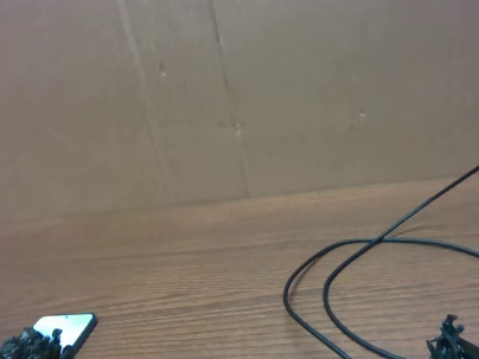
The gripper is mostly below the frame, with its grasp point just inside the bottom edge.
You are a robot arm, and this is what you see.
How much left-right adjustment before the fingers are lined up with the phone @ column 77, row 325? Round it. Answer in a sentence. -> The lateral move that lines the hand up with the phone @ column 77, row 325 is 7 in to the left.
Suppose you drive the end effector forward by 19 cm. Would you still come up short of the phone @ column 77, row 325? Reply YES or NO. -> YES
